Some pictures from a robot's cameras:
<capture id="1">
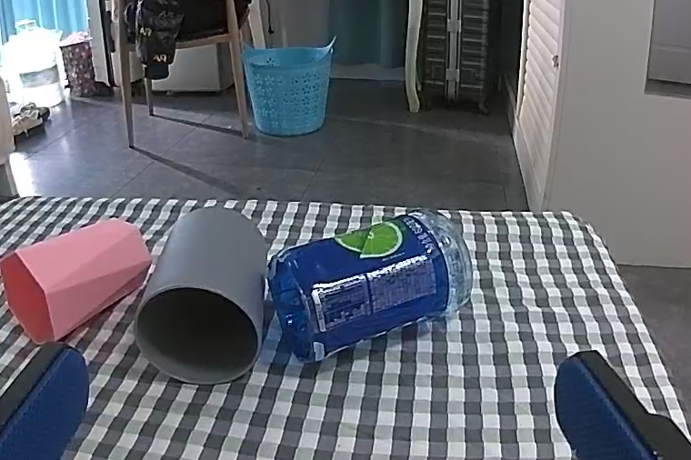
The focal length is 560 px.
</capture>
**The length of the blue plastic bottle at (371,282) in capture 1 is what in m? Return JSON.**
{"answer_m": 0.121}

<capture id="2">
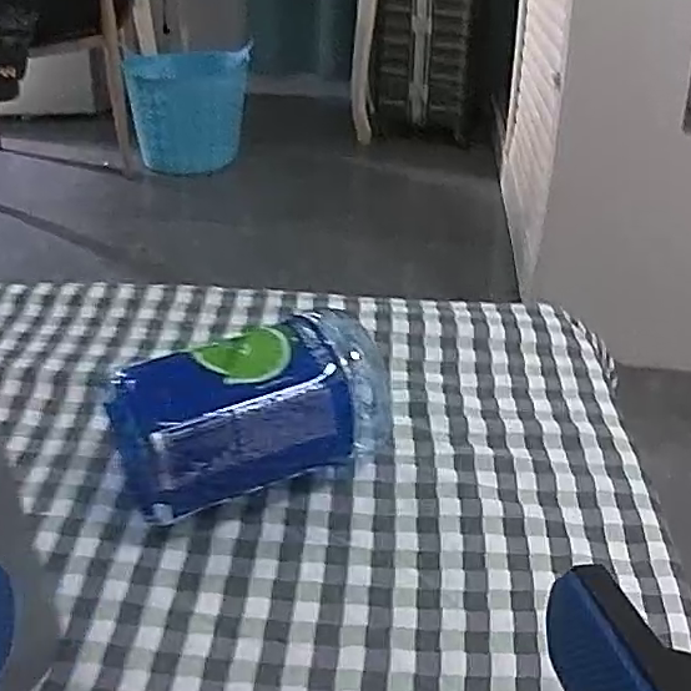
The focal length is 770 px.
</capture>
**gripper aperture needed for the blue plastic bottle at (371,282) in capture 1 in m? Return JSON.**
{"answer_m": 0.063}

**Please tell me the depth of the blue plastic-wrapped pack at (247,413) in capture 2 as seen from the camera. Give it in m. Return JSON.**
{"answer_m": 0.297}

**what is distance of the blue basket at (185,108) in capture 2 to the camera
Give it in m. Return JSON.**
{"answer_m": 1.958}

